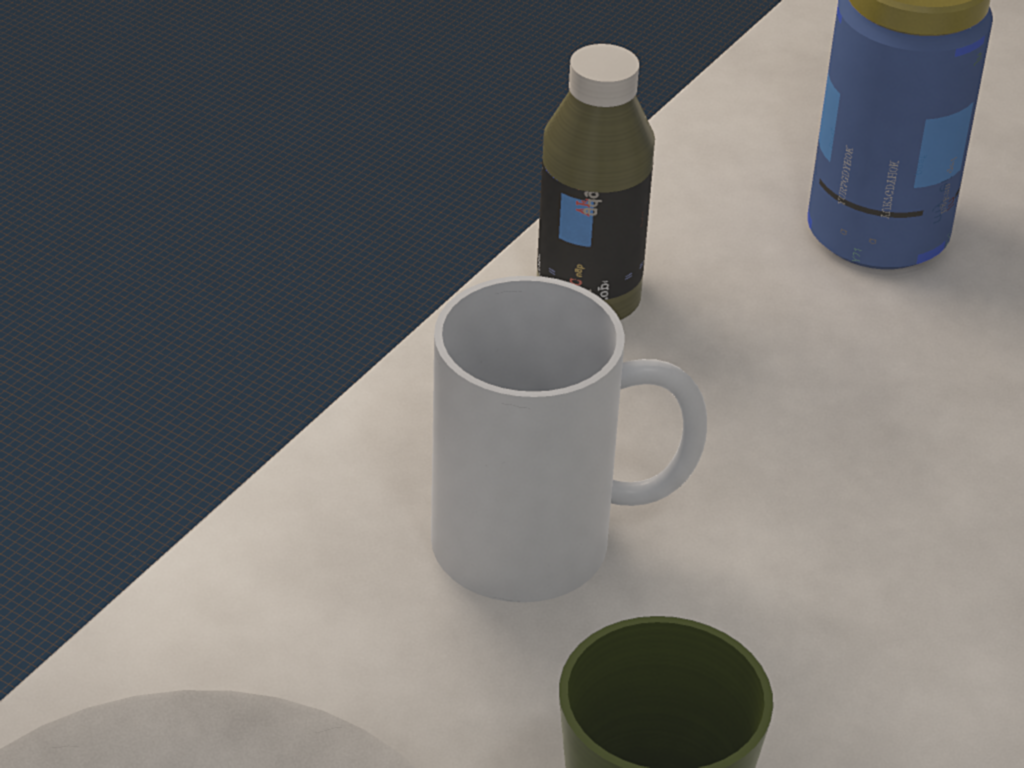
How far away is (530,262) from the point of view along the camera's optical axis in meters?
1.122

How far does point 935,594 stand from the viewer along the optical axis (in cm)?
96.2

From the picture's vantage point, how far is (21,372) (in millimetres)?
2419

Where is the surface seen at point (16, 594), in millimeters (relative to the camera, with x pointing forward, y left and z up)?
(2179, 461, -196)

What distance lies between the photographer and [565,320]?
0.941 metres

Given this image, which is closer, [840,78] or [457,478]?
[457,478]

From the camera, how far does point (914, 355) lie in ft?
3.540

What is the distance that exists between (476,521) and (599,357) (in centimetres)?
8.2

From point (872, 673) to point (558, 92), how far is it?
6.489 feet

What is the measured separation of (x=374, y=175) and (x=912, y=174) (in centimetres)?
166.2

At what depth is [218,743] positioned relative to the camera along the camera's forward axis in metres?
0.874

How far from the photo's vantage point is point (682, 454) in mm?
947

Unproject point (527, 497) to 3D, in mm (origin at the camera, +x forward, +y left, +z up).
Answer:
(913, -6, -44)

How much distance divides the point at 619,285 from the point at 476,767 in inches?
10.91

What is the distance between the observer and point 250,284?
2542 mm

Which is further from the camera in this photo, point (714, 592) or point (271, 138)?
point (271, 138)

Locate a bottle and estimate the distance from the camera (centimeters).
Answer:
(598, 180), 103.4 centimeters

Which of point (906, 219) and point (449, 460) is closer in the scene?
point (449, 460)
